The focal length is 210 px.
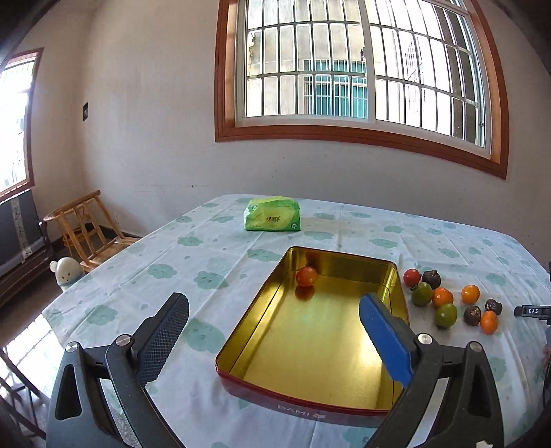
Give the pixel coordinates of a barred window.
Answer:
(358, 65)

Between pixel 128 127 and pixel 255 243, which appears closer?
pixel 255 243

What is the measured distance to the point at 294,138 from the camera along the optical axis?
873 mm

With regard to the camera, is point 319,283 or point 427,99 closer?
point 319,283

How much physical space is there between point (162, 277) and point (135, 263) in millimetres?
93

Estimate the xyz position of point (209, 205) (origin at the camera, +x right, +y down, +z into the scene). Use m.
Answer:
(-0.222, -0.099, 0.703)

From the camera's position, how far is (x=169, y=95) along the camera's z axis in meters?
0.98

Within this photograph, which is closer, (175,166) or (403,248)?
(403,248)

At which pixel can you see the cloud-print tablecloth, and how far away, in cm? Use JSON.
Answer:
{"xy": [207, 262], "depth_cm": 38.6}

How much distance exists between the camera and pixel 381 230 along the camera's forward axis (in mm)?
511

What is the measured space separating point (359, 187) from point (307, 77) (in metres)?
0.67

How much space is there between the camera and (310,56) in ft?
2.78

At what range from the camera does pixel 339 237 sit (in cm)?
47.5

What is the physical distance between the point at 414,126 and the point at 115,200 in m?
2.27

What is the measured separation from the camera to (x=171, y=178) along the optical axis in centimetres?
119.6

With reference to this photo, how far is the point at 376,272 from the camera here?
307mm

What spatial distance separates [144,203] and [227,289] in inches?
56.64

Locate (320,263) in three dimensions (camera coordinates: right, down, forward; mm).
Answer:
(75, 48, 336)

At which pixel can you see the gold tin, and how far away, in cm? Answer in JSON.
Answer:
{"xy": [312, 408], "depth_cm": 12.2}

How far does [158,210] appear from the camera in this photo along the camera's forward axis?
1347mm
